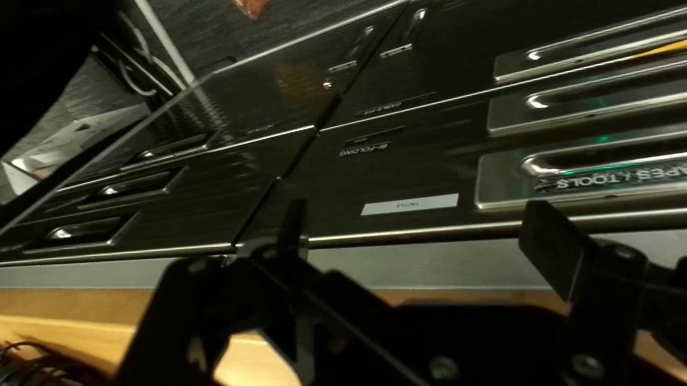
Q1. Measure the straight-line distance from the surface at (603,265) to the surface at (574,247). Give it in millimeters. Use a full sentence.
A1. Taking depth into account, the surface at (603,265) and the surface at (574,247) are 19 mm apart.

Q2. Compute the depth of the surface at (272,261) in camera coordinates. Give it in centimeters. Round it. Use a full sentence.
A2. From the viewpoint of this photo, the surface at (272,261) is 11 cm away.

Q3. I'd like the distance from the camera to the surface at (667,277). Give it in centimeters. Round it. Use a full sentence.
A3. From the viewpoint of this photo, the surface at (667,277) is 11 cm away.

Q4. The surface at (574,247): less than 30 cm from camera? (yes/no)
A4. yes

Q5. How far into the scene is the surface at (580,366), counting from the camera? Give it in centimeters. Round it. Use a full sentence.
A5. The distance between the lens and the surface at (580,366) is 7 cm.

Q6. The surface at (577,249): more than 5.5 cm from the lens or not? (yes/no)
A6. yes

